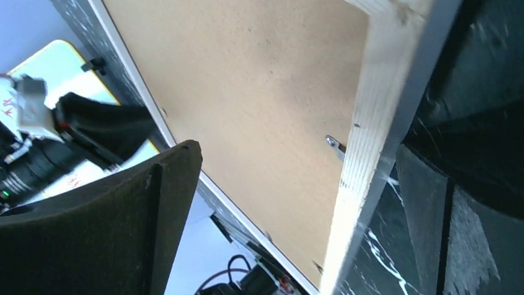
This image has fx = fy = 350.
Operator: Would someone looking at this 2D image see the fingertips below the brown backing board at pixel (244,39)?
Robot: Yes.
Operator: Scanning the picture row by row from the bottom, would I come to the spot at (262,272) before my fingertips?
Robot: Yes.
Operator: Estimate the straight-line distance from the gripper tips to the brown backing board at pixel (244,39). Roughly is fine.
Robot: 3 inches.
